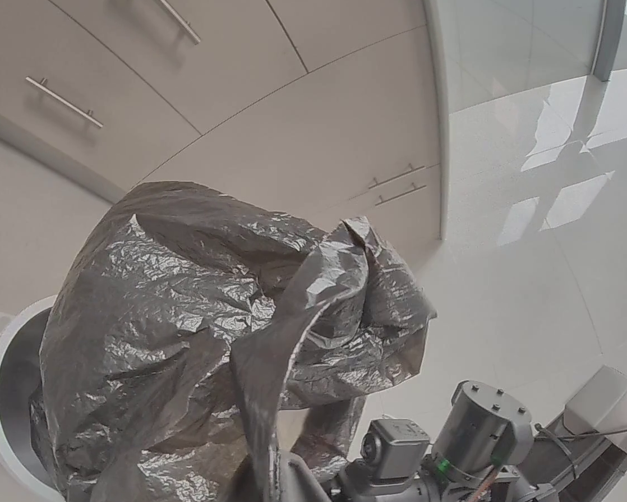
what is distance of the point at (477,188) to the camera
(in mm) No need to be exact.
1106
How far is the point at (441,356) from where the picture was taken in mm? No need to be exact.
903
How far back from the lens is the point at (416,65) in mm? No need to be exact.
497
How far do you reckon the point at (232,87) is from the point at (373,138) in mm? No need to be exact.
317
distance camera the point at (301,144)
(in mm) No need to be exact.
609
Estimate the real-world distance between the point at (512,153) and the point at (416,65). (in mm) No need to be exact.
889
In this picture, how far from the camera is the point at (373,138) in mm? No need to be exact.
637
